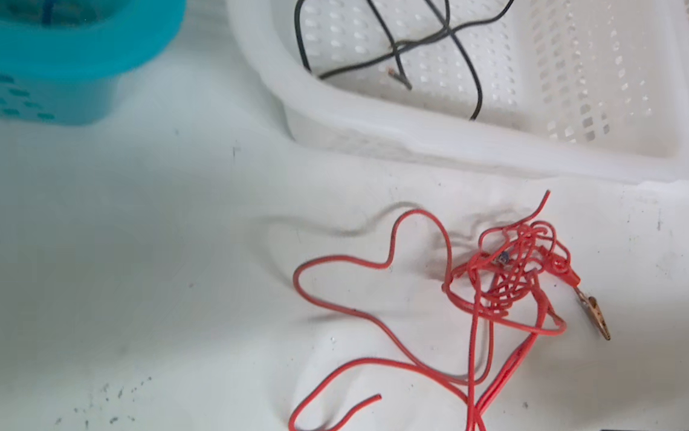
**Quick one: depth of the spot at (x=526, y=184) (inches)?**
The spot at (x=526, y=184) is at a depth of 11.9 inches.

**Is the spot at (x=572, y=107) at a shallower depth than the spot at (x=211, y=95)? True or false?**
false

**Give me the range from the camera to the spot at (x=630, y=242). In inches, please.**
Along the camera's viewing axis, the spot at (x=630, y=242) is 12.7 inches out.

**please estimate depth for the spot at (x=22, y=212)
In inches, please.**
The estimated depth of the spot at (x=22, y=212) from the camera is 8.2 inches.

